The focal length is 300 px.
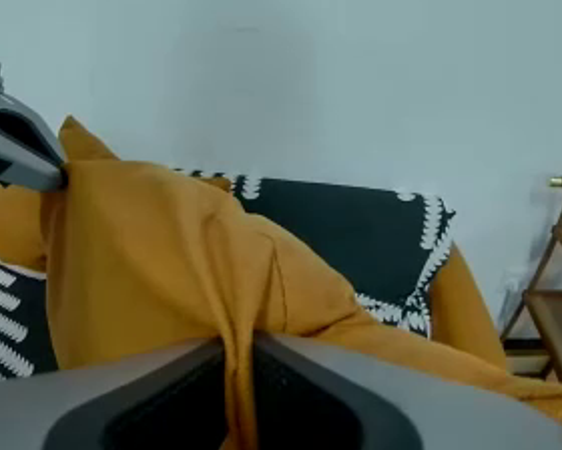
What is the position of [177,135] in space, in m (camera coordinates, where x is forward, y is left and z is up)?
(0.785, 0.286, 0.247)

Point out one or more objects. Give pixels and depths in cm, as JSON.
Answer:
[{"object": "cushion", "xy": [386, 242], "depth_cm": 75.8}]

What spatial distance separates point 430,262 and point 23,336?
1059mm

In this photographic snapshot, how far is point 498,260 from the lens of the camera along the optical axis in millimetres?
834

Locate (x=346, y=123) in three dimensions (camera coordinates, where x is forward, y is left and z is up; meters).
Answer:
(0.704, -0.161, 0.242)

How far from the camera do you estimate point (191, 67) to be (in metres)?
0.677

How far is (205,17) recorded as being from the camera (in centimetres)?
60.3

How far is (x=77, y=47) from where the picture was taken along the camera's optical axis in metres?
0.669

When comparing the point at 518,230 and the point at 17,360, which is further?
the point at 518,230

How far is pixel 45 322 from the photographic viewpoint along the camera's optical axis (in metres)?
0.655

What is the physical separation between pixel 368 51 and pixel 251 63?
0.891 ft

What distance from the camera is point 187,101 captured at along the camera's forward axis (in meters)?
0.728

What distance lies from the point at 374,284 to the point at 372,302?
1.87 inches

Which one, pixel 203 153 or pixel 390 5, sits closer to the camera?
pixel 390 5

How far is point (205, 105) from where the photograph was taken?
2.393 feet

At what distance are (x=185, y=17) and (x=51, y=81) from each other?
524mm

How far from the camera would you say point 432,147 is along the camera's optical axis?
69.8 cm

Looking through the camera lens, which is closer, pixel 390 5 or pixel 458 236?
pixel 390 5
